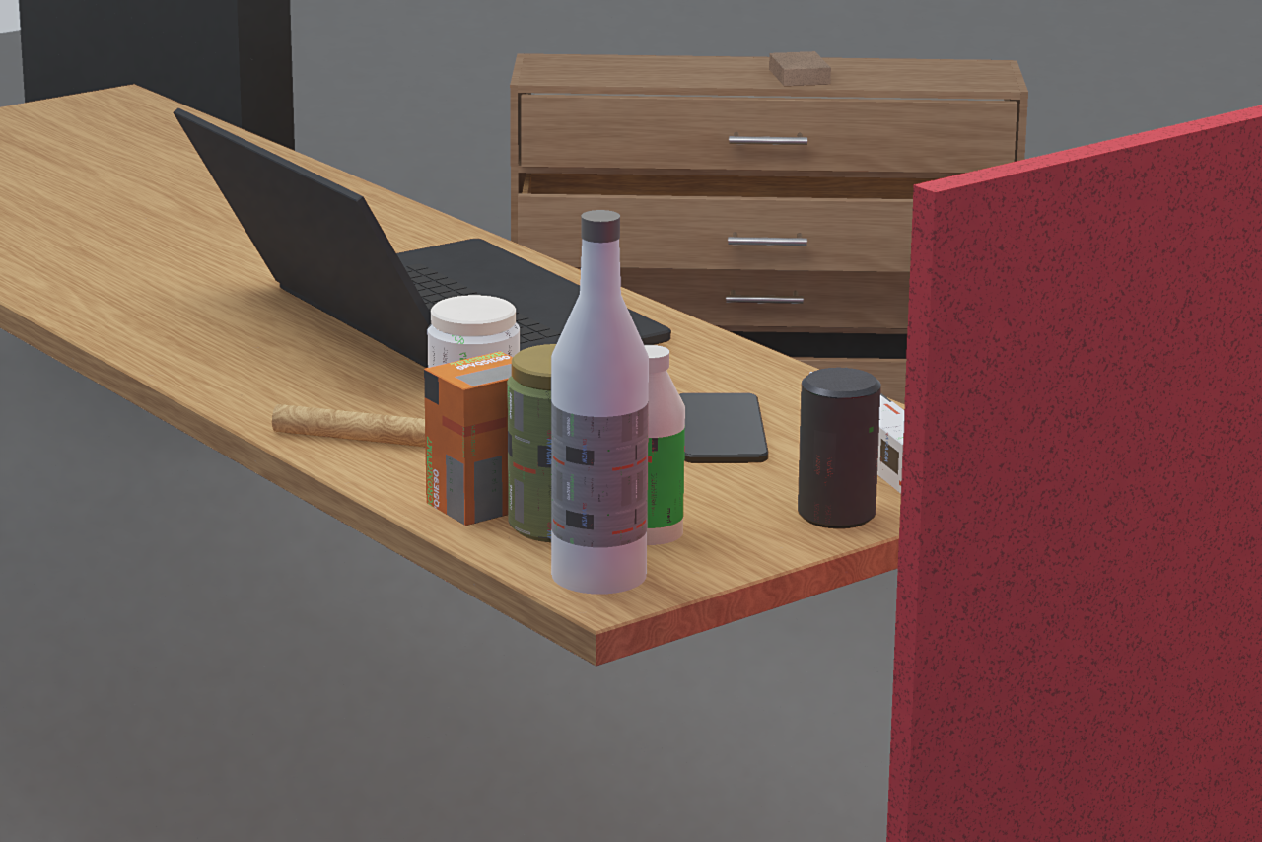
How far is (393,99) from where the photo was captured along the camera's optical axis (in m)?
6.64

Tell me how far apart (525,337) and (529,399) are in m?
0.48

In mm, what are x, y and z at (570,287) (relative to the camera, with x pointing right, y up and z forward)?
(-61, 135, 3155)

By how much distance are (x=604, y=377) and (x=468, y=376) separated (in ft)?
0.69

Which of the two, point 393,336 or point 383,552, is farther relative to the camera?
point 383,552

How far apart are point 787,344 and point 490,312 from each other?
6.001 feet

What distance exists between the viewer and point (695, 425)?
9.200 ft

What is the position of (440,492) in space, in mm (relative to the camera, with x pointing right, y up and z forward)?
(-160, -60, 2626)

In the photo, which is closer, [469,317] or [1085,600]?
[1085,600]

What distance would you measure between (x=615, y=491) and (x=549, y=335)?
58.6cm

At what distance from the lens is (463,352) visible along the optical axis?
2809mm

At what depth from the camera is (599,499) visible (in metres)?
2.45

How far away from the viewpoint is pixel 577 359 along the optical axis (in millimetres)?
2415

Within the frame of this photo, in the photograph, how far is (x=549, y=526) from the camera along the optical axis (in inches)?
100.84

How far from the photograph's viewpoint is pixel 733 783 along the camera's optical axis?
3729mm

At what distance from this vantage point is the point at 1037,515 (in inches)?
83.76
